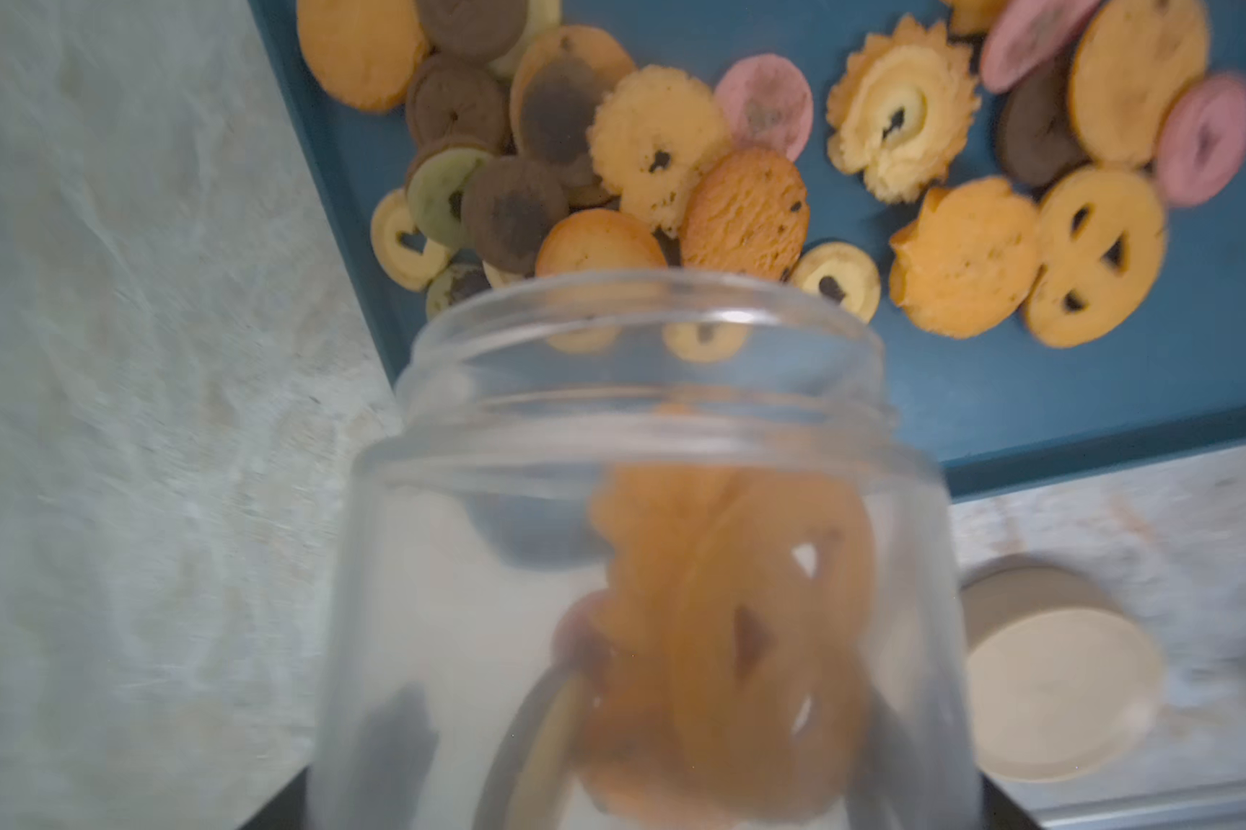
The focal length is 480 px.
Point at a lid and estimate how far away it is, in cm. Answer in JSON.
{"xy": [1067, 665], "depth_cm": 19.6}
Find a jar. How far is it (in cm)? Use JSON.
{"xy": [485, 678], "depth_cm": 5.8}
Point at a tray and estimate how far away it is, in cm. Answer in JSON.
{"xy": [1202, 353], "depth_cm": 16.4}
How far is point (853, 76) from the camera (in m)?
0.142
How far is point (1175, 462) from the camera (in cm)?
17.9
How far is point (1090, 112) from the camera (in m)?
0.133
